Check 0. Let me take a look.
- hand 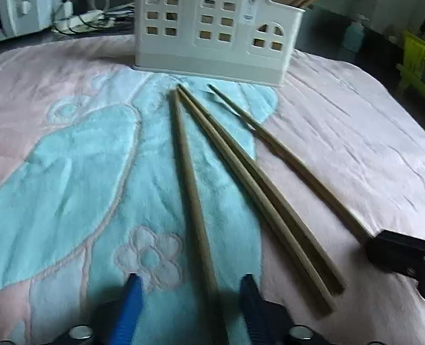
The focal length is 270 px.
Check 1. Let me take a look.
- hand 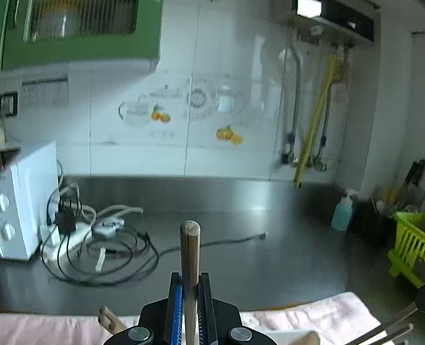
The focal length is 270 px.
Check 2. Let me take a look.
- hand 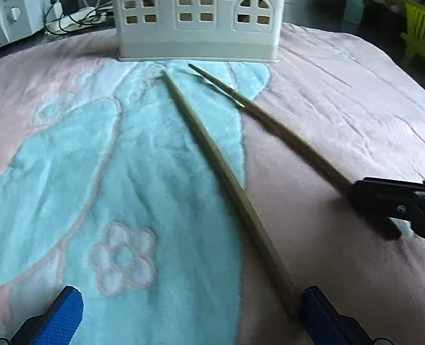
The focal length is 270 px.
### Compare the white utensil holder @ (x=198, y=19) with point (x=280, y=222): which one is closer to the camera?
point (x=280, y=222)

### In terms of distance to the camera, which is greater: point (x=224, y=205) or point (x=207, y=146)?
point (x=207, y=146)

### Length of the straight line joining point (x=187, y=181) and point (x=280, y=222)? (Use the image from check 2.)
5.7 centimeters

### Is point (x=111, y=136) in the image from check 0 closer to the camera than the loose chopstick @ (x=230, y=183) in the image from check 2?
no

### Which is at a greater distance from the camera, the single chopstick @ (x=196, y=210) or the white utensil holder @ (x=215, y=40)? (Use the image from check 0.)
the white utensil holder

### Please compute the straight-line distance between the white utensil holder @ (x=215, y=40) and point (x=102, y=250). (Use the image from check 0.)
25.4 centimeters

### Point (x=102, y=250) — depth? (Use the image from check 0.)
12.9 centimeters

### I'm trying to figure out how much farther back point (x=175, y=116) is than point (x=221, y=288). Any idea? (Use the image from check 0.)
10.5 centimeters

